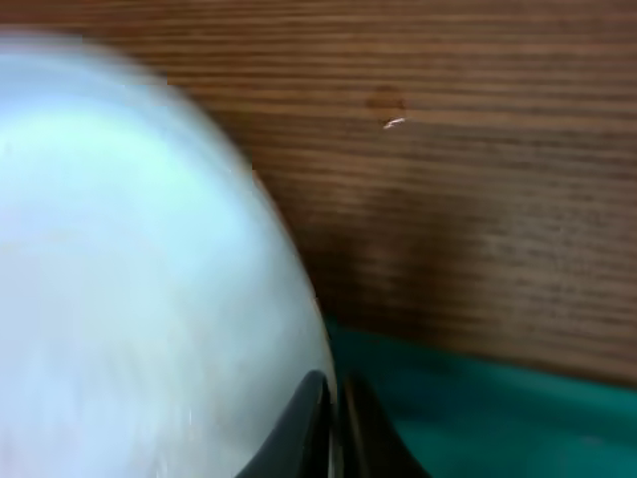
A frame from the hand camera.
- What is the current distance between the fingertips and the turquoise tray at column 491, row 418?
- 4 cm
